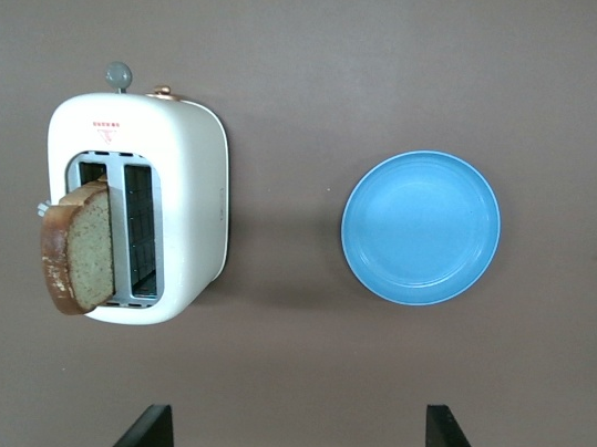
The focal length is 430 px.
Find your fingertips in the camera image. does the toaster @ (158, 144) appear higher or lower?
Higher
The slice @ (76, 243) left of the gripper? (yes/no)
Yes
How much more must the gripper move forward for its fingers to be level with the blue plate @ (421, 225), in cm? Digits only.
39.7
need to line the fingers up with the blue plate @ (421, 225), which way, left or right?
right
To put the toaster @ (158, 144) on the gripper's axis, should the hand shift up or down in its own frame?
up
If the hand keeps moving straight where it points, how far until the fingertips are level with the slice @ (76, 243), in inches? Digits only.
7.6
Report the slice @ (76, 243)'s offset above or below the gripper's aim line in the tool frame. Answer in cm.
up: 5.2
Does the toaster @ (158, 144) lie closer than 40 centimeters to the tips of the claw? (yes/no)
Yes
